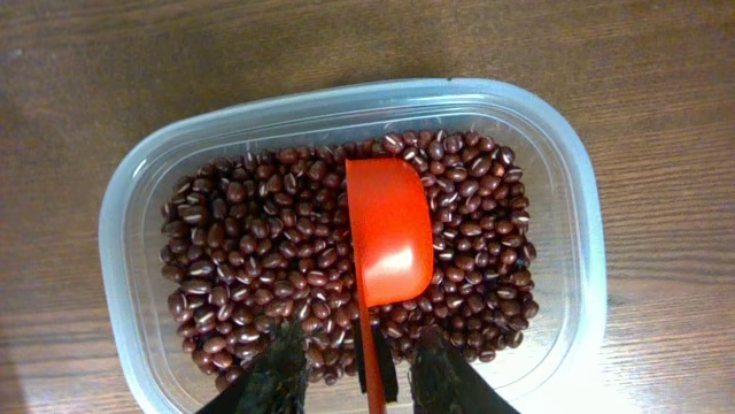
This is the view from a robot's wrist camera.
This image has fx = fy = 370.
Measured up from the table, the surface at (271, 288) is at 6 cm.
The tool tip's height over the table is 10 cm.
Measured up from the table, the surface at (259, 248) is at 6 cm.
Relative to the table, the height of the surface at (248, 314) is 6 cm.
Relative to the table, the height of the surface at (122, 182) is 8 cm.
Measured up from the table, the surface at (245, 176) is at 5 cm.
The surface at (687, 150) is 0 cm above the table.
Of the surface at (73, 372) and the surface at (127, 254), the surface at (73, 372) is lower.
